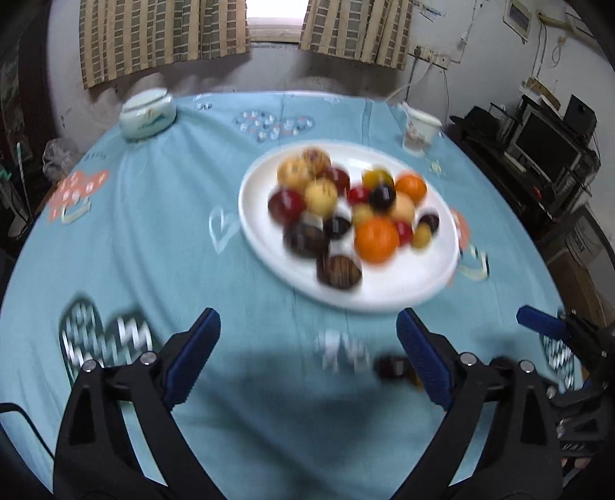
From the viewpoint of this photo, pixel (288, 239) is 8 inches away.
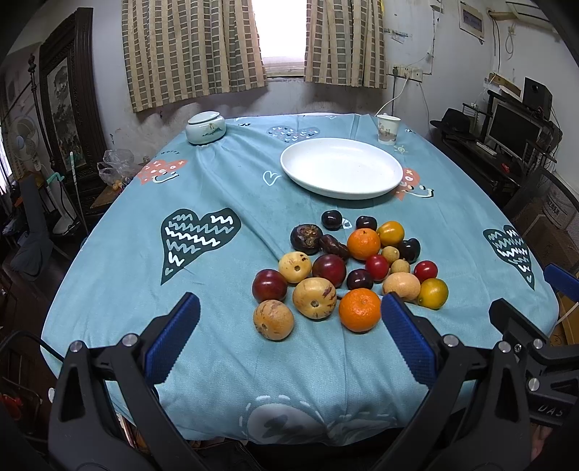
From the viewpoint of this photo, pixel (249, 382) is 7 inches away.
